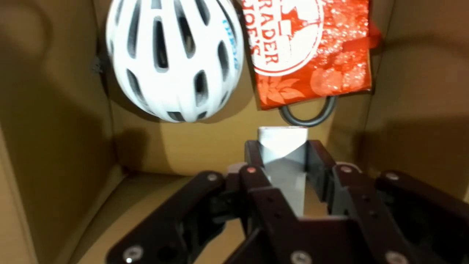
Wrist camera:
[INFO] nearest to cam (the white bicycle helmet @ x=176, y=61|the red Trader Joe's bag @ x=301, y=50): The white bicycle helmet
